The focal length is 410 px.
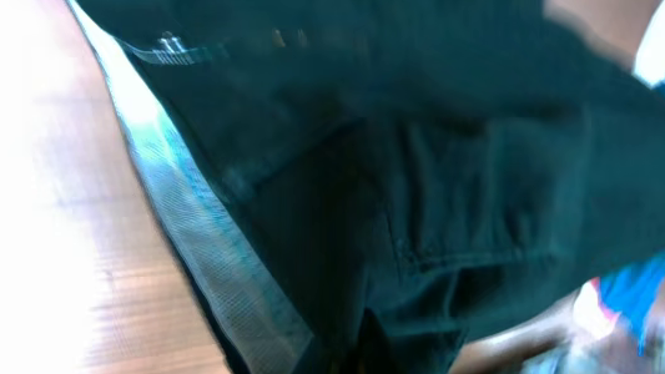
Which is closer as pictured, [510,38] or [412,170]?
[412,170]

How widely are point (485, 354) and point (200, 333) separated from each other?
37.3cm

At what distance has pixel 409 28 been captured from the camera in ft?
1.090

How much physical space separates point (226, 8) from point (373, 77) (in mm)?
120

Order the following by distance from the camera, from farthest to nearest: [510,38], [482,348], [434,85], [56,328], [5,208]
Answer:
[482,348] > [510,38] > [434,85] > [56,328] > [5,208]

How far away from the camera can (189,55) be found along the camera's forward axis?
10.71 inches

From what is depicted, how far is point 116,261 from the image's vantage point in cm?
29.4

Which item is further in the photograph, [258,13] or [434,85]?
[434,85]

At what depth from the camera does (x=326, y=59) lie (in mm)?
307

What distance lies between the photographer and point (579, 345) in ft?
2.061

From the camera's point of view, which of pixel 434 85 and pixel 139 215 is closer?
pixel 139 215

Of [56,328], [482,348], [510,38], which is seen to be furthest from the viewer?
[482,348]

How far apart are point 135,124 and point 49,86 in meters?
0.050

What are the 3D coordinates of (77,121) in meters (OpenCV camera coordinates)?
(-0.160, -0.041, 0.260)

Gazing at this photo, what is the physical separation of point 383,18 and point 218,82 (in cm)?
14.1

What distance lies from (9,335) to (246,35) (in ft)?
0.842

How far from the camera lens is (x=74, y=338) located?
29.7 centimetres

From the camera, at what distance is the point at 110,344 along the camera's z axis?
0.309 meters

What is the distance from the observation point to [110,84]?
0.850ft

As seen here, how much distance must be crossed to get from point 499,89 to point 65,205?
1.188 ft

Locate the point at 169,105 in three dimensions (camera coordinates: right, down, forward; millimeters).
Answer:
(-107, -54, 271)

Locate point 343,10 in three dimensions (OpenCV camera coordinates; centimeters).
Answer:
(0.9, -13.5, 30.7)

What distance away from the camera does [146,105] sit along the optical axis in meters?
0.267
